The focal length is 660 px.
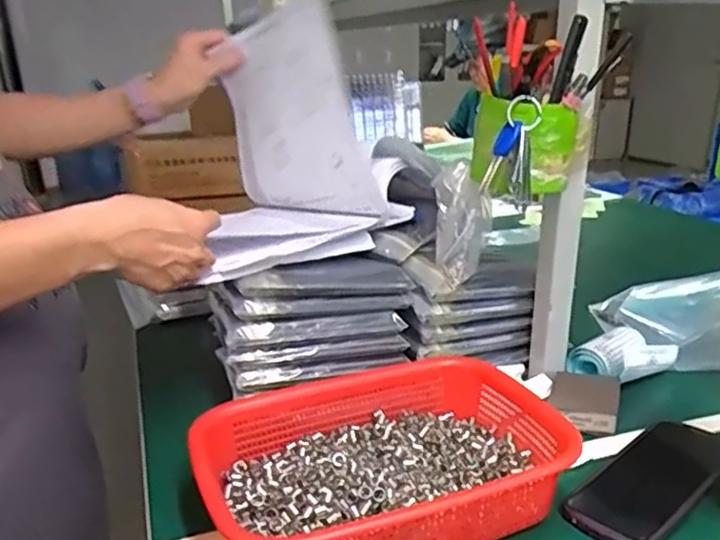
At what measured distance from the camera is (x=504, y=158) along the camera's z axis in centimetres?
60.4

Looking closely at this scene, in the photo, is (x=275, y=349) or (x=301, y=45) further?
(x=301, y=45)

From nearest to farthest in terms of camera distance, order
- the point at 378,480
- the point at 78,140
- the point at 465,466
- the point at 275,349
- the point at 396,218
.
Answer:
1. the point at 378,480
2. the point at 465,466
3. the point at 275,349
4. the point at 396,218
5. the point at 78,140

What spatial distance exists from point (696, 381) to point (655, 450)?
0.266m

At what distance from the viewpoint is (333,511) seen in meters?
0.462

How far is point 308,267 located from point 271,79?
0.281m

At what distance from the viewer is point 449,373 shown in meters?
0.646

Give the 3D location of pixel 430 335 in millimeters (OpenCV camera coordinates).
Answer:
(78, 73, 710)

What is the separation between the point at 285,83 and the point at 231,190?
694mm

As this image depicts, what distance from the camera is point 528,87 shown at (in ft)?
2.077

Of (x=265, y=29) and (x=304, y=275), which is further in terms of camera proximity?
(x=265, y=29)

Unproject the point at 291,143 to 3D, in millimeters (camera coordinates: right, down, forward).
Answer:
(-80, -149, 835)

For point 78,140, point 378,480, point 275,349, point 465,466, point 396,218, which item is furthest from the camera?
point 78,140

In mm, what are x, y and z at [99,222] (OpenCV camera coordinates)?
(-196, -33, 525)

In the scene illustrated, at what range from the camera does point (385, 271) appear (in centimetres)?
74.0

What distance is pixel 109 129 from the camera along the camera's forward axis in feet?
2.936

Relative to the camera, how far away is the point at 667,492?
514mm

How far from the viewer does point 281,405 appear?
1.961 ft

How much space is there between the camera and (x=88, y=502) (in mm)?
839

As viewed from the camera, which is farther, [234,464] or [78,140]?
[78,140]

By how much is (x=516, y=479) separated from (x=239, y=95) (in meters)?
0.624

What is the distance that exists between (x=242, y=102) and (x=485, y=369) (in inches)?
18.64

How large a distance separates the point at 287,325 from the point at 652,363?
16.41 inches
